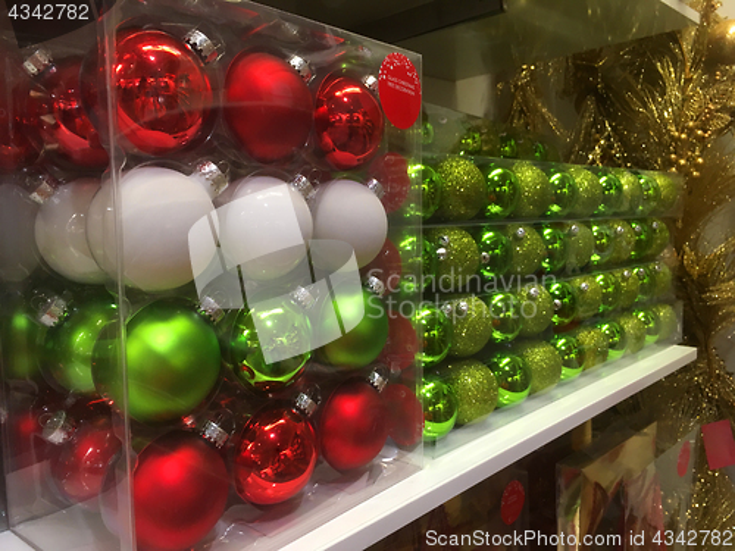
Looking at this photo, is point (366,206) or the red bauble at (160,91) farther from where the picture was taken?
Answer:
point (366,206)
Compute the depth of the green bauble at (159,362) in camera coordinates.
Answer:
~403 mm
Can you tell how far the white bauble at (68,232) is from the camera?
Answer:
~448 mm
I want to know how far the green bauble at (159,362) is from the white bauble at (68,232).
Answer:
~108 mm
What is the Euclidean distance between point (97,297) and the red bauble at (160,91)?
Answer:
~143 mm
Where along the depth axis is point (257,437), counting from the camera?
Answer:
~444 mm
